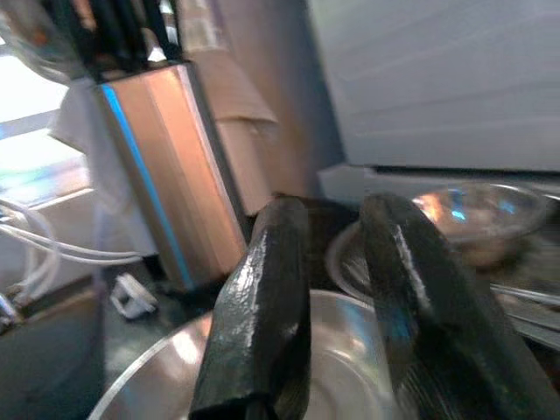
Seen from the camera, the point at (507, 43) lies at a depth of 29.9 cm.
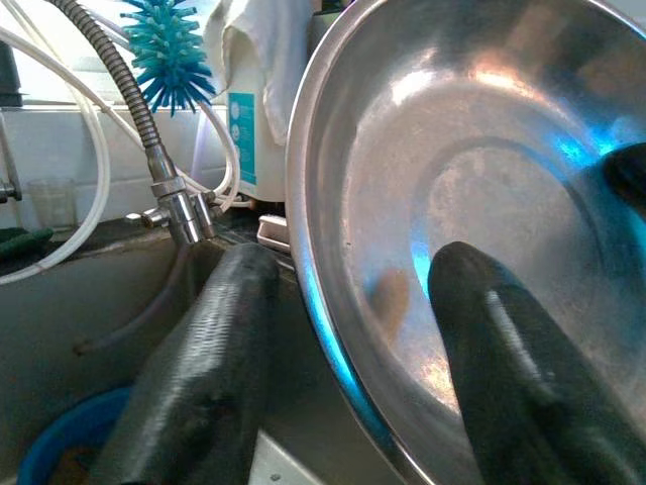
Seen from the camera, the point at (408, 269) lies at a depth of 13.0 cm.
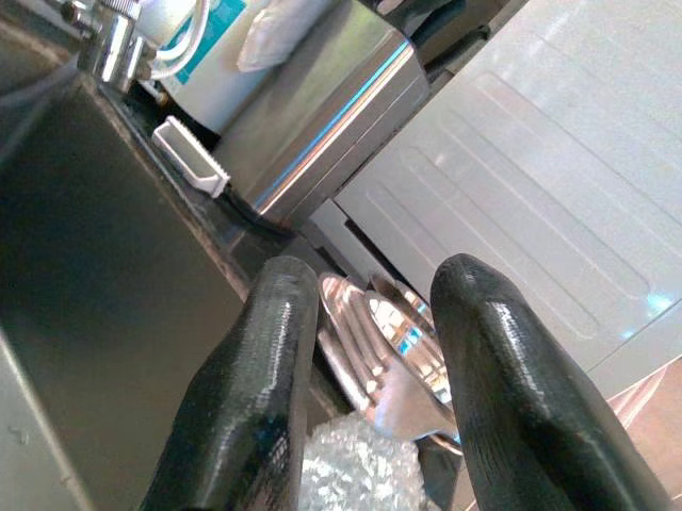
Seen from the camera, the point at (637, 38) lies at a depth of 59.0 cm.
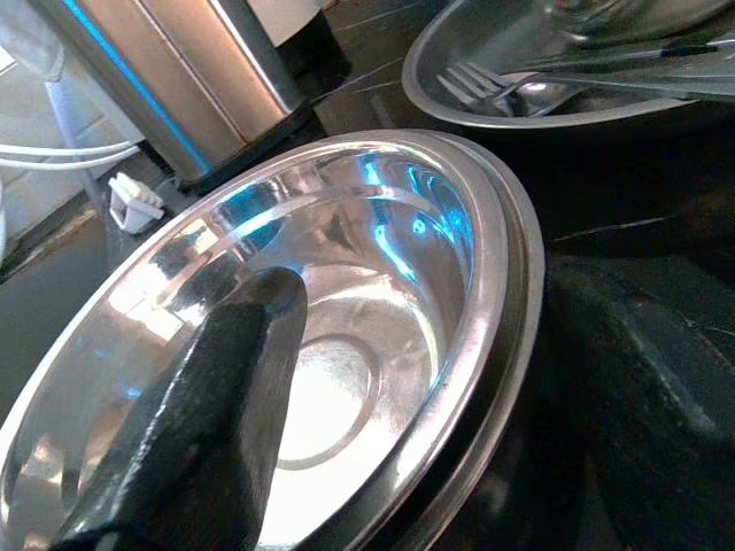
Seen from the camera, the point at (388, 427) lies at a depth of 12.5 cm.
